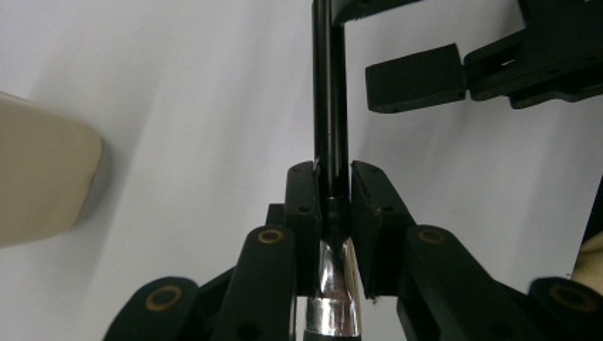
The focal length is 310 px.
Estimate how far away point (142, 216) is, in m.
0.207
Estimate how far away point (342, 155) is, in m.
0.091
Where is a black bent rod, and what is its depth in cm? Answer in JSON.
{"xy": [330, 91], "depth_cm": 8.9}
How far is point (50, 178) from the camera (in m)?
0.172
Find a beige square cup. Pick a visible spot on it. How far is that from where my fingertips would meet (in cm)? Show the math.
Where the fingertips would meet: at (329, 188), depth ≈ 11.2 cm
Beige square cup: at (43, 176), depth ≈ 16.7 cm
Ahead = object depth − fingertip depth = 16.7 − 11.2 = 5.5 cm
Right of the fingertips ≈ -15.2 cm
Down from the fingertips ≈ -0.3 cm
Distance = √(ahead² + right² + down²) = √(5.5² + (-15.2)² + (-0.3)²) = 16.2 cm
